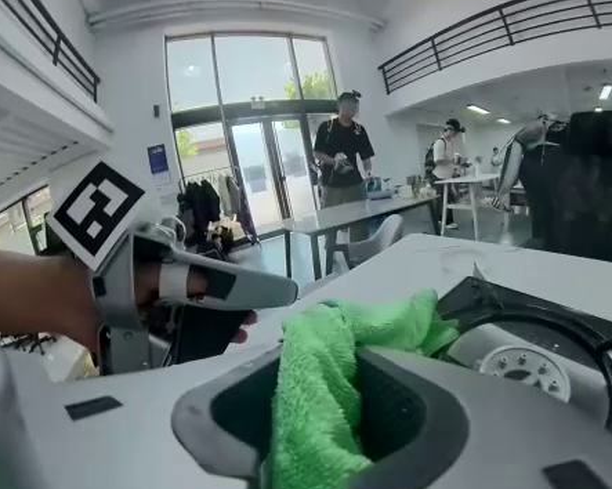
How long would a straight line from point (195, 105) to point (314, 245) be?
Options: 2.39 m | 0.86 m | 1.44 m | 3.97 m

3.97 m

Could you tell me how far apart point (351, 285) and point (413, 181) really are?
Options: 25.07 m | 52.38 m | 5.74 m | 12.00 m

5.74 m

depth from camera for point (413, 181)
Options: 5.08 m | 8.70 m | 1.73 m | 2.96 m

5.08 m

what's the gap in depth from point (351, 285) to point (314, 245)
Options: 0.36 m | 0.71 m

0.71 m

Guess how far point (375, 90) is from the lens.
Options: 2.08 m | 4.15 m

4.15 m

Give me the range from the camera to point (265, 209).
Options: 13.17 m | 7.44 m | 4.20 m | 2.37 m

4.20 m

